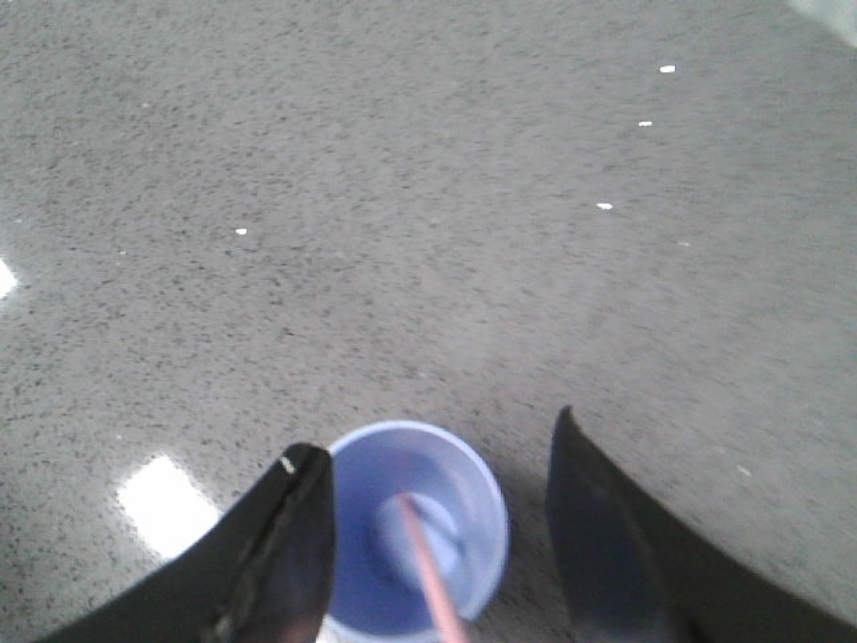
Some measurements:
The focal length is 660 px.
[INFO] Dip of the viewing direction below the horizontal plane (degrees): 69
